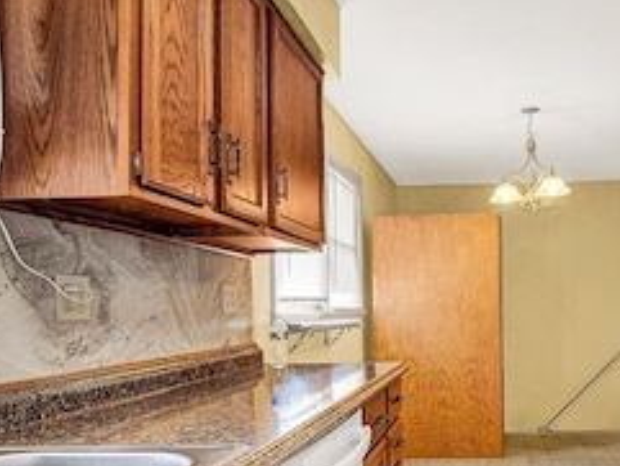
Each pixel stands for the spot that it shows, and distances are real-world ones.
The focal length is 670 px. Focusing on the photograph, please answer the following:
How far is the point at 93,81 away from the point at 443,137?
3.67 m

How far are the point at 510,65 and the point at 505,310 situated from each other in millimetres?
3071

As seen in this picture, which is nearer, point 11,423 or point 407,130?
point 11,423

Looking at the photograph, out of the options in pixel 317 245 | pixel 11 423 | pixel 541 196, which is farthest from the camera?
pixel 541 196

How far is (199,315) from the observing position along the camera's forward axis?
2.40m

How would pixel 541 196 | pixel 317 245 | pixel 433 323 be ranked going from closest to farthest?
pixel 317 245 → pixel 541 196 → pixel 433 323

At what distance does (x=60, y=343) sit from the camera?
167cm

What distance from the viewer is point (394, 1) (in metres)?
2.92

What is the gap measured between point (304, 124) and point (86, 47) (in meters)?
1.14

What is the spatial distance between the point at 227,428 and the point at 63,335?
0.52 m

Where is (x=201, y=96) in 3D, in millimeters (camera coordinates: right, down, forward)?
(-221, -302, 1738)

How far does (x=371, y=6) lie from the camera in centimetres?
299

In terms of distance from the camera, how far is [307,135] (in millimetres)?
2573

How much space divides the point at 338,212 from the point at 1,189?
334 centimetres

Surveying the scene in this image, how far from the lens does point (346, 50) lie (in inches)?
136

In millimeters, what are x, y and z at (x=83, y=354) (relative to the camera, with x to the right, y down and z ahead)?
(-507, 300, 1743)

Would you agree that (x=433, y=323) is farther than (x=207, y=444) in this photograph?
Yes

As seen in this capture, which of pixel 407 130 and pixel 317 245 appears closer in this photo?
pixel 317 245

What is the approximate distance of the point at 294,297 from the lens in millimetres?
3645

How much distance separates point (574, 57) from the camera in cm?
330

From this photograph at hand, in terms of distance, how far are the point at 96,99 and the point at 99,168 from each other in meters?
0.13

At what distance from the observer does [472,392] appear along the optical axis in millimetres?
5037

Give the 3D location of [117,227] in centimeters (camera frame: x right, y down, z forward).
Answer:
(-46, 0, 190)
